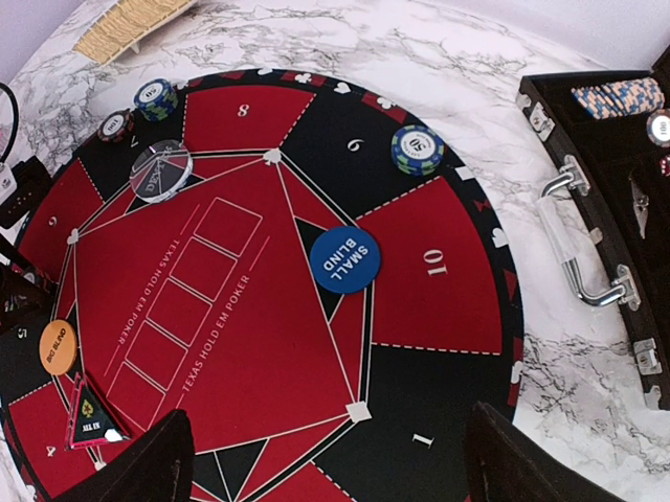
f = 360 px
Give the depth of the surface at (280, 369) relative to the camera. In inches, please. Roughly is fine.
9 inches

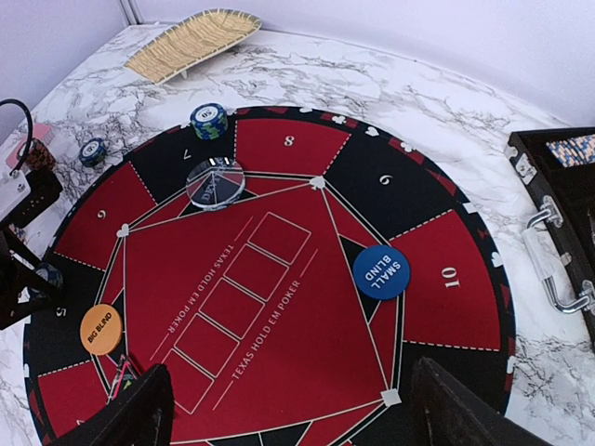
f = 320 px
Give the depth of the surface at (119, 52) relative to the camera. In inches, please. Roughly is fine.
21 inches

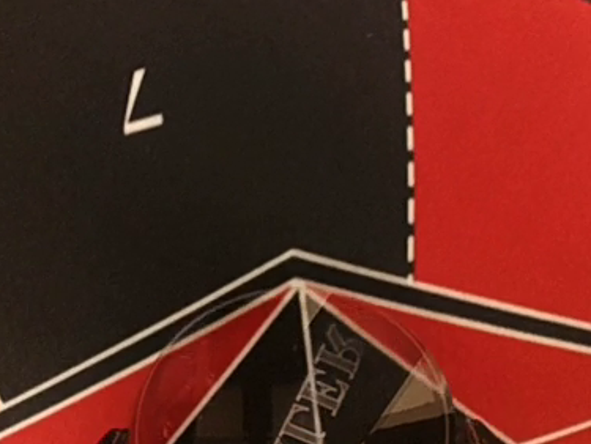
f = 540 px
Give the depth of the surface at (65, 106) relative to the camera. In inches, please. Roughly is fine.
4 inches

